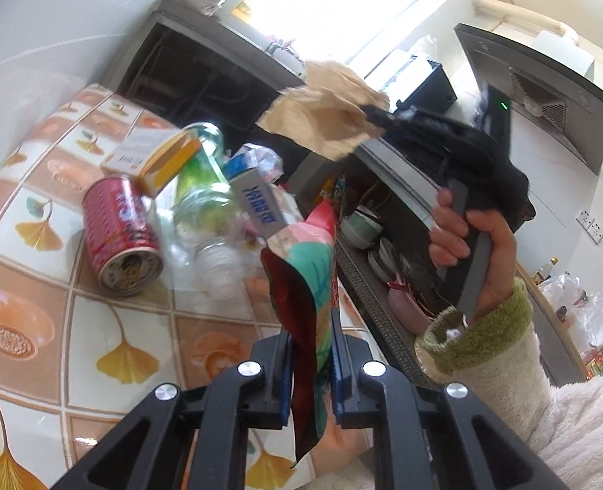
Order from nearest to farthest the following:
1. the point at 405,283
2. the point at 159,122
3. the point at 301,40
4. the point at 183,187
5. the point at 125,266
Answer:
the point at 125,266 < the point at 183,187 < the point at 159,122 < the point at 405,283 < the point at 301,40

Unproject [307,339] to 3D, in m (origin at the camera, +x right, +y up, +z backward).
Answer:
(0.002, -0.031, -0.086)

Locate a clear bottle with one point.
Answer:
[205, 203]

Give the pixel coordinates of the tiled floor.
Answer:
(22,231)

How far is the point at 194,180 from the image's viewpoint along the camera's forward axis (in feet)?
0.792

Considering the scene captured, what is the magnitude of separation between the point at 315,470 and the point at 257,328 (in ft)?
0.547

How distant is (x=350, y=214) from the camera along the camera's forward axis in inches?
49.42

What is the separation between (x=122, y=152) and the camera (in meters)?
0.247

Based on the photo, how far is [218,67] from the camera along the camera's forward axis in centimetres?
99.6

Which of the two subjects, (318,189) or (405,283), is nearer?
(405,283)

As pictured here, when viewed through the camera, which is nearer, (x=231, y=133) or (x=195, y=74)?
(x=195, y=74)

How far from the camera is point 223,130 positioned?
55.01 inches

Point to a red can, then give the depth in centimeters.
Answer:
(120, 239), 16.6 centimeters

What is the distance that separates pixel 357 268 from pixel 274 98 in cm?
101.3

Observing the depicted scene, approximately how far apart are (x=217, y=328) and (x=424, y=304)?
0.815m

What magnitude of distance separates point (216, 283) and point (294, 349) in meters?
0.132

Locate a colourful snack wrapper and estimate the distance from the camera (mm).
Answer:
[306, 291], 81 mm

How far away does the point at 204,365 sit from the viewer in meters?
0.208

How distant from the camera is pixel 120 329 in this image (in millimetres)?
174

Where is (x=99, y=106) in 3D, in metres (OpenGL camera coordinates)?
(-0.402, 0.279, -0.368)

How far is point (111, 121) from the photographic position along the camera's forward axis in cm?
36.8
